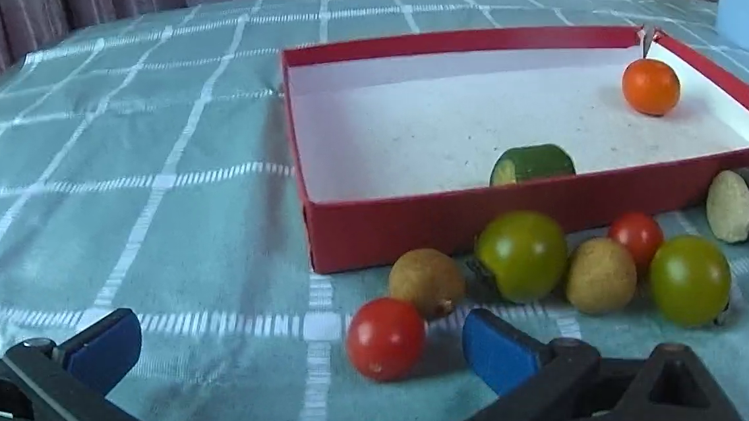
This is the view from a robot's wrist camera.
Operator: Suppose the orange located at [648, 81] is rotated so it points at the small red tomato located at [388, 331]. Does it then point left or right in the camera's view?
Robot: left
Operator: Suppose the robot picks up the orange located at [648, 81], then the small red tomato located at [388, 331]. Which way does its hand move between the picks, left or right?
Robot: left
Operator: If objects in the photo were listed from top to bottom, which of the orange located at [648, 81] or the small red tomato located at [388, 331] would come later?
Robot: the small red tomato
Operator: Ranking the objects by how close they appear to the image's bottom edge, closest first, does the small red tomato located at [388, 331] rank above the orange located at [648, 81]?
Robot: yes
